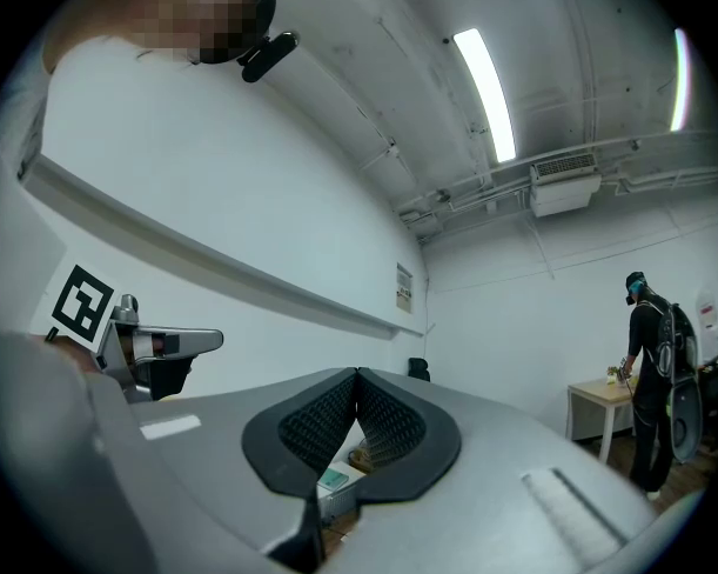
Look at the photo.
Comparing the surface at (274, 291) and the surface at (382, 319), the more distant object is the surface at (382, 319).
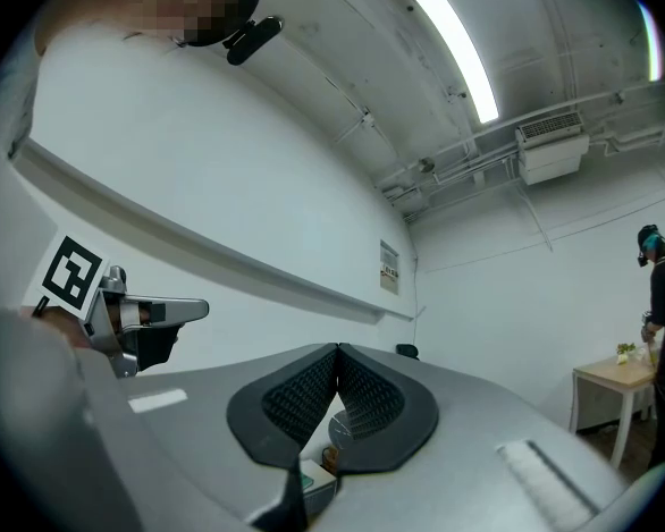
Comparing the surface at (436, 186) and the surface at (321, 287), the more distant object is the surface at (436, 186).
